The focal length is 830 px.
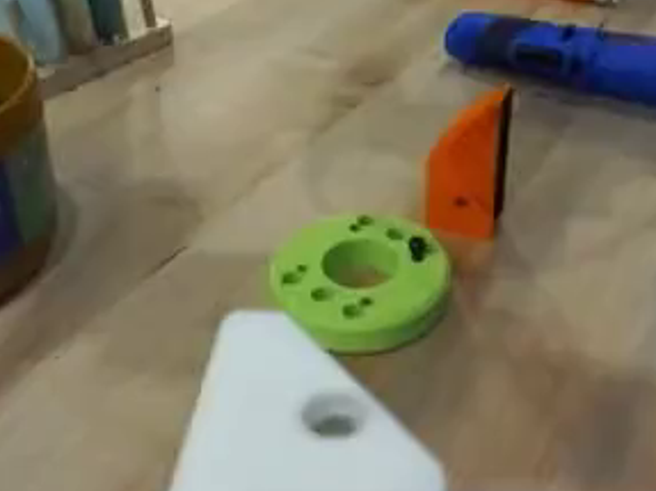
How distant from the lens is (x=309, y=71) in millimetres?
625

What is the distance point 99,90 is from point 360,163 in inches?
8.33

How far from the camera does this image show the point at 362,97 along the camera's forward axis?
1.934 ft

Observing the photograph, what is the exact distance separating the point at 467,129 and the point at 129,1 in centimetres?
41.9

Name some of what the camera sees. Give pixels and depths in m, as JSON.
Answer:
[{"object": "green disc", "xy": [362, 275], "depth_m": 0.429}]

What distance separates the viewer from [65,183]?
0.522m

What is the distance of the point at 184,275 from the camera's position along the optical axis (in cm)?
44.7

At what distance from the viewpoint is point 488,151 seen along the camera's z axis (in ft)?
1.394

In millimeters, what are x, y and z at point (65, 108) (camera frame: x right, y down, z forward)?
(-177, -94, 596)

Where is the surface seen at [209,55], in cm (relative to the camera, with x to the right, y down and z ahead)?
(-9.0, -14.6, 65.3)

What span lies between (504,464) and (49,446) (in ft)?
0.617

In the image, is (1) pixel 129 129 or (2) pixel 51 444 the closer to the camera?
(2) pixel 51 444

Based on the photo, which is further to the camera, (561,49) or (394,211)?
(561,49)

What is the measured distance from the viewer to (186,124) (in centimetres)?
57.2

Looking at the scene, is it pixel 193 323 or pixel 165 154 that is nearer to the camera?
pixel 193 323

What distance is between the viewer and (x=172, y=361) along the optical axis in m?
0.399

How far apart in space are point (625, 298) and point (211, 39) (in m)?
0.407

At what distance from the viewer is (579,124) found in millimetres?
545
